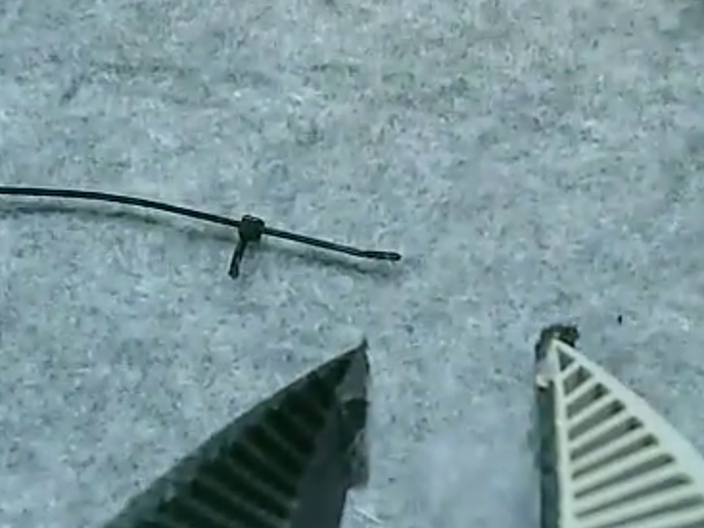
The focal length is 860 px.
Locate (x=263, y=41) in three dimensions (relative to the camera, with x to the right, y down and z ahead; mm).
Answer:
(-21, -54, 209)

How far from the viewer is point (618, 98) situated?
186mm

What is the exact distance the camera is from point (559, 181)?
18.4 centimetres

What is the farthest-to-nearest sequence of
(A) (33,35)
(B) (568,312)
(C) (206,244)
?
(A) (33,35), (C) (206,244), (B) (568,312)

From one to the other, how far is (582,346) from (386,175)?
5.7 cm

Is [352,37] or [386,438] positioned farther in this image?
[352,37]

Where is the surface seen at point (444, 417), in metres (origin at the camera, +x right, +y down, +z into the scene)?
(0.019, 0.032, 0.179)

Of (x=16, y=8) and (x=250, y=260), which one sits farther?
(x=16, y=8)

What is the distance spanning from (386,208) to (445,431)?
50 mm

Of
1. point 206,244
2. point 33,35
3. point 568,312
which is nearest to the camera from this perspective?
point 568,312

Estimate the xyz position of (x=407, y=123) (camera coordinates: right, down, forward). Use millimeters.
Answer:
(13, -32, 196)

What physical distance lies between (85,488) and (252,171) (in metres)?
0.079

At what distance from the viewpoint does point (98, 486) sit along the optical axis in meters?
0.193

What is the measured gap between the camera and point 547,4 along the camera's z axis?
7.65 inches

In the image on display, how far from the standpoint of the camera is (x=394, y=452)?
180mm

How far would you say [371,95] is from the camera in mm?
199

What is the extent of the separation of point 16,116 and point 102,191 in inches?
1.27

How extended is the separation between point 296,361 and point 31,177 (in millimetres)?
82

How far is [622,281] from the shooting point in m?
0.177

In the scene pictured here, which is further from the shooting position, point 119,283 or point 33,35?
point 33,35

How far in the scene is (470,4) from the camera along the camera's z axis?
19.9cm

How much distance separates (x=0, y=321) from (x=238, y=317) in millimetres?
58

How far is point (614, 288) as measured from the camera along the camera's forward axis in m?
0.177
